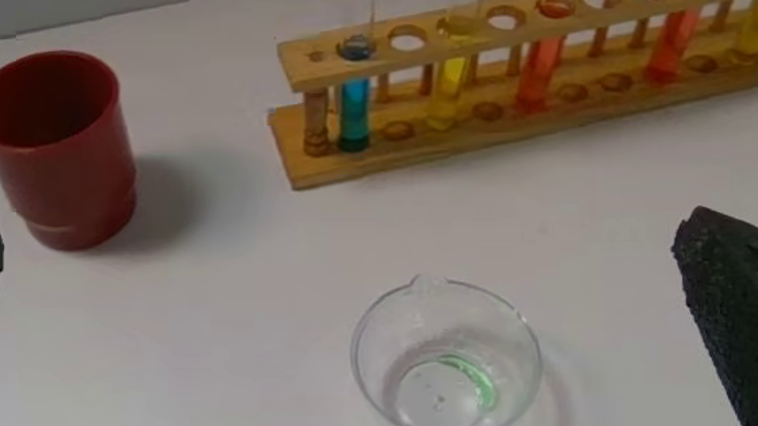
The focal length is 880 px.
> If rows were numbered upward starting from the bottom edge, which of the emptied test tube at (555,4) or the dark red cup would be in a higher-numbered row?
the emptied test tube
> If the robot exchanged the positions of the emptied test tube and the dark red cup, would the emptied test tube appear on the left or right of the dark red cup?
left
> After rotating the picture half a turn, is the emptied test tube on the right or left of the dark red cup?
left
